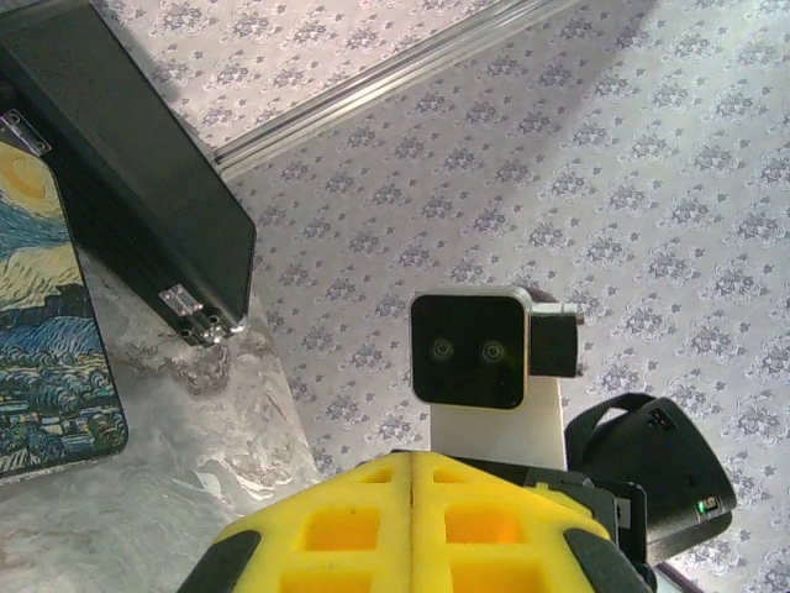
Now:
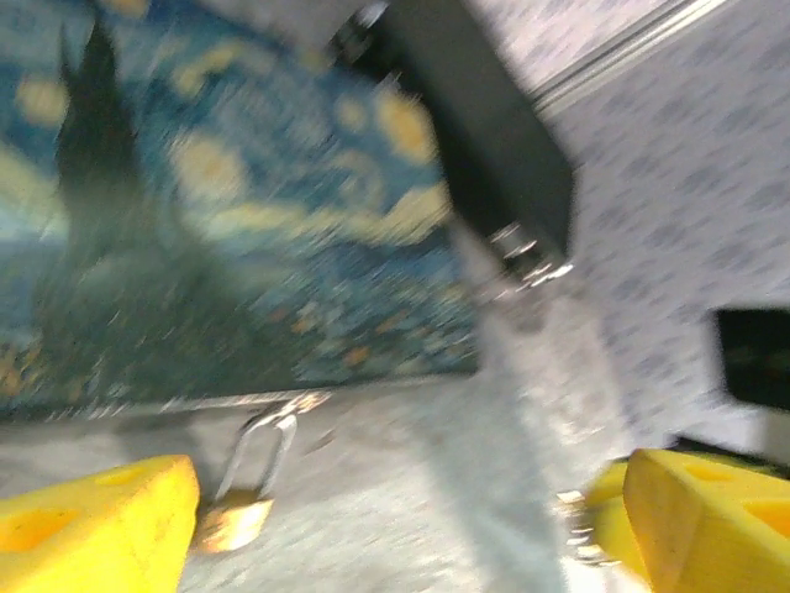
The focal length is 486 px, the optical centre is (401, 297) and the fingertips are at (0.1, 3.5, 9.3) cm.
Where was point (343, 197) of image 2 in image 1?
out of view
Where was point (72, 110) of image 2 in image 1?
out of view
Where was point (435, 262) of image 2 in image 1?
[55, 333]
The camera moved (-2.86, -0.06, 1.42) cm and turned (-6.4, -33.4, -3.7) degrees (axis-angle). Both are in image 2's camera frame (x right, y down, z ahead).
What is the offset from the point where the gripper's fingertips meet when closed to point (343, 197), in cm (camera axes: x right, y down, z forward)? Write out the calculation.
Match in image 1: out of view, so can't triangulate
Depth: about 23.6 cm
Right of the camera = (x - centre x) * depth / focal length = (343 - 401) * 23.6 / 486 = -2.8 cm
Down from the camera = (y - centre y) * depth / focal length = (197 - 297) * 23.6 / 486 = -4.9 cm
From the fingertips = (right, down, depth) - fingertips = (-2.8, -4.9, 23.6) - (0.1, 3.5, 9.3) = (-2.9, -8.4, 14.3) cm
If I closed now, would that point be between the fingertips? no
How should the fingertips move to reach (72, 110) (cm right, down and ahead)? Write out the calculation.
Match in image 1: out of view, so can't triangulate
Depth: about 15.6 cm
Right of the camera: about -10.7 cm
Down from the camera: about -6.1 cm
From the fingertips = (right, down, depth) - fingertips = (-10.7, -6.1, 15.6) - (0.1, 3.5, 9.3) = (-10.8, -9.6, 6.3) cm
If I closed now, would that point be between the fingertips? no
